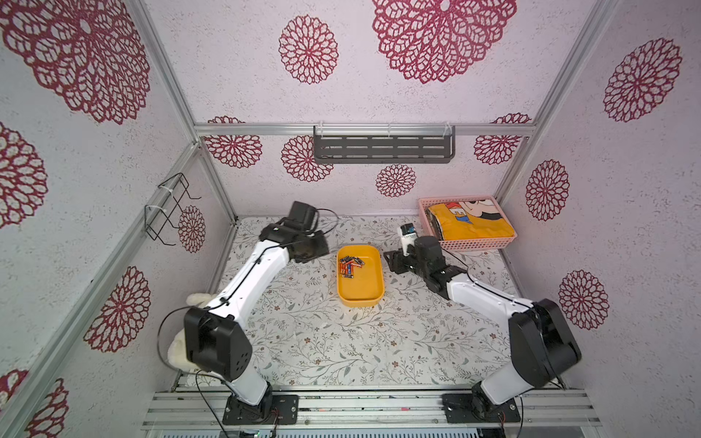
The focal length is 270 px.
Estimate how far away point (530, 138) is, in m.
0.966
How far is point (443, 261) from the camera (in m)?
0.708
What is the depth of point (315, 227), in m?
0.717
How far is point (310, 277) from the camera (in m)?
1.042
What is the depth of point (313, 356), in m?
0.853
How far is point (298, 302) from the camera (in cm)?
97.5
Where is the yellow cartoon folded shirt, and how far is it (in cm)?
(467, 220), 112.2 cm
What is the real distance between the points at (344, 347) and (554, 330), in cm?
57.1
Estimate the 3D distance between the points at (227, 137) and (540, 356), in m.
1.088
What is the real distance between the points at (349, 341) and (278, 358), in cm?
22.8
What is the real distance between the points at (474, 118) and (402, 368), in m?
0.872
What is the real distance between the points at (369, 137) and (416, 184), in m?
0.331
